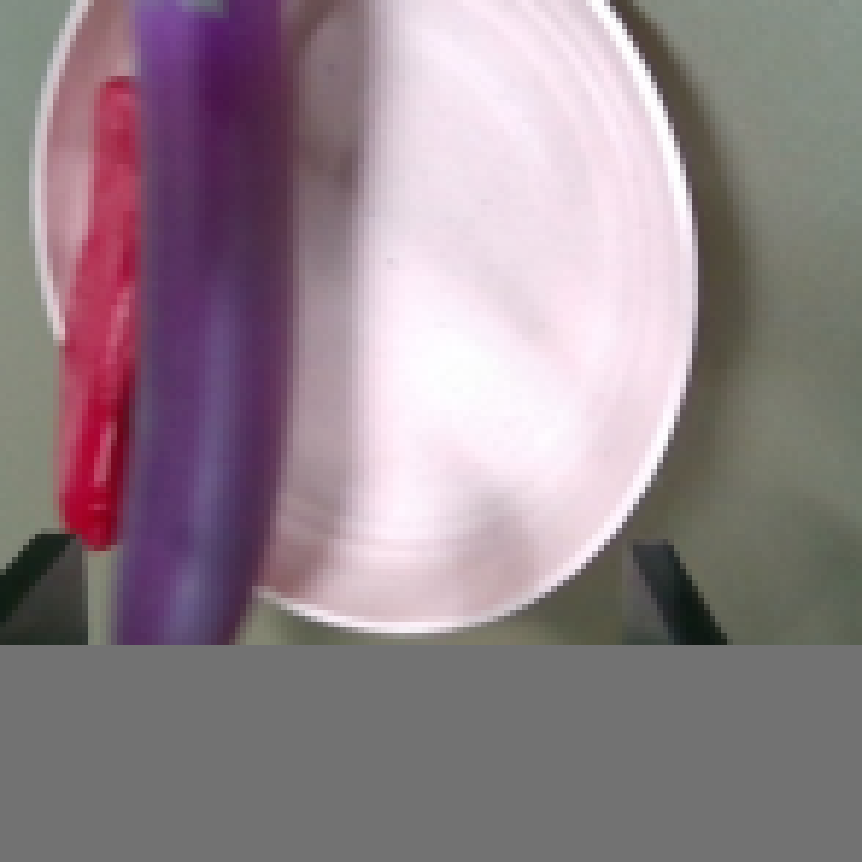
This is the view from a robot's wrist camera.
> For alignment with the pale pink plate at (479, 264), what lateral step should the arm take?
Just about 0.03 m right.
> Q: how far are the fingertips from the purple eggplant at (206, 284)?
Estimated at 0.08 m.
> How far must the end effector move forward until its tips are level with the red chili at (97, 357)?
Around 0.08 m forward.
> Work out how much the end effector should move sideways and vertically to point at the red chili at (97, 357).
Shift 0.07 m left and 0.03 m up.
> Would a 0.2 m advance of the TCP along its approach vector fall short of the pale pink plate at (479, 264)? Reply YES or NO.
NO
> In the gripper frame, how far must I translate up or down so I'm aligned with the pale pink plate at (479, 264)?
The pale pink plate at (479, 264) is 0.05 m up.
